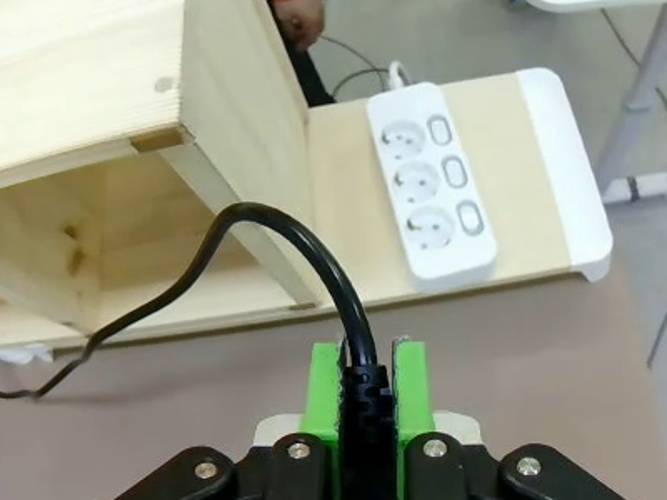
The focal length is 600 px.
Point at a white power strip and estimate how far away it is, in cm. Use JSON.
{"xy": [442, 220], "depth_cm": 46.1}
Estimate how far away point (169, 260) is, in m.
0.51
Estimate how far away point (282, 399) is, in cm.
51.6
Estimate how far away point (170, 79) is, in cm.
23.6
